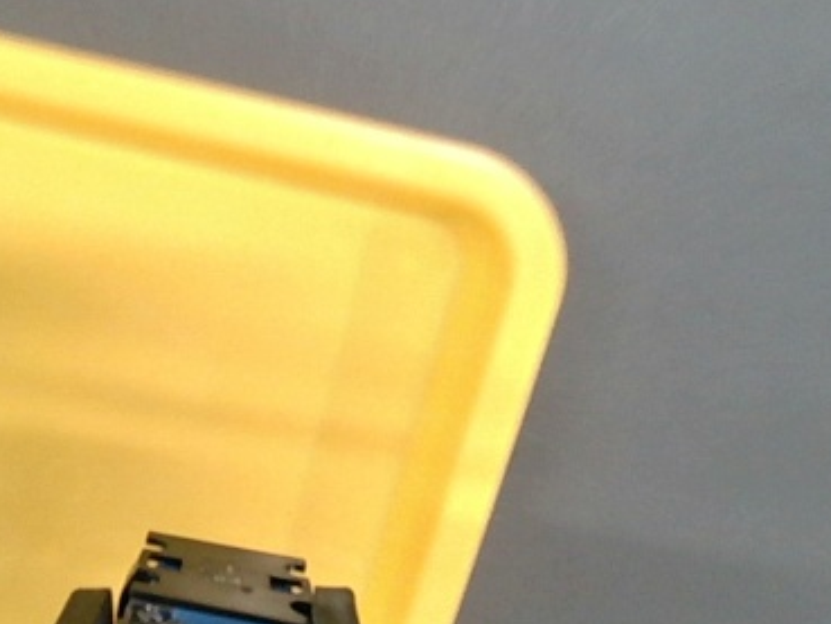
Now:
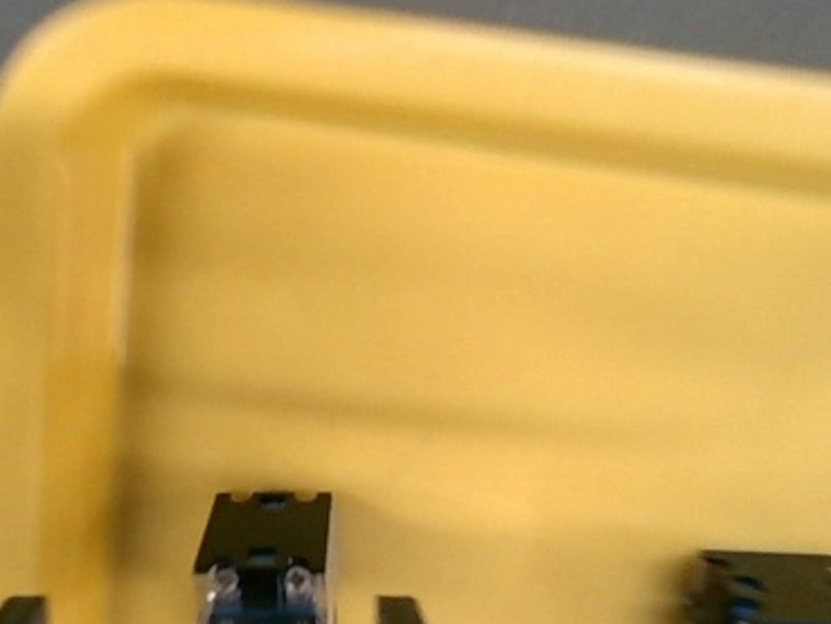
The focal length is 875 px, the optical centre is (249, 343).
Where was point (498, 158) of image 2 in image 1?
[28, 131]
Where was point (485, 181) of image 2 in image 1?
[19, 146]
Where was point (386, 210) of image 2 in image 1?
out of view
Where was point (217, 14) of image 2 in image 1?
out of view
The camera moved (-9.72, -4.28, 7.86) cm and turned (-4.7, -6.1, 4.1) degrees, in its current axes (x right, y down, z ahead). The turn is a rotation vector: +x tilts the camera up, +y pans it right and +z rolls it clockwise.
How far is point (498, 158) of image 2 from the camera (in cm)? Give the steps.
Same point in image 1: (28, 131)
Lens distortion: small
Corrected for the turn = (28, 131) rotated by (4.7, 6.1, -4.1) degrees = (104, 72)
Shift in x = 104 − 498 = -394 px
Pixels from centre = 104 − 249 = -145 px
Depth = (focal length × move right − pixels from centre × move ahead) / shift = (875 × (-9.72) − (-145) × 7.86) / (-394) = (-8505 − (-1139.7)) / (-394) = -7365.3 / (-394) = 18.7 cm
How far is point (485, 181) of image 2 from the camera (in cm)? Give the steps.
Same point in image 1: (19, 146)
Lens distortion: small
Corrected for the turn = (19, 146) rotated by (4.7, 6.1, -4.1) degrees = (97, 88)
Shift in x = 97 − 485 = -388 px
Pixels from centre = 97 − 249 = -152 px
Depth = (focal length × move right − pixels from centre × move ahead) / shift = (875 × (-9.72) − (-152) × 7.86) / (-388) = (-8505 − (-1194.72)) / (-388) = -7310.28 / (-388) = 18.8 cm
